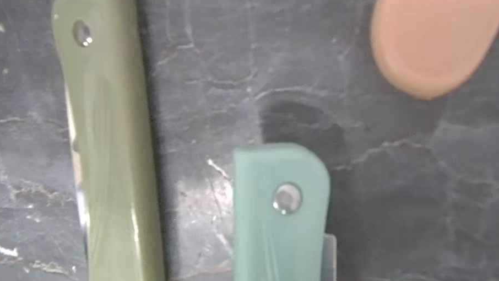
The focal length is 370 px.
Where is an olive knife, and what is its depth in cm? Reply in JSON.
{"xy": [112, 165], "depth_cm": 9.6}
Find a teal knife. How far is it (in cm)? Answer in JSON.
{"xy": [280, 278], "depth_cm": 8.3}
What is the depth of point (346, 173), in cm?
9.0
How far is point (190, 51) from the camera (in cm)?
9.3
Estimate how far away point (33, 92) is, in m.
0.109
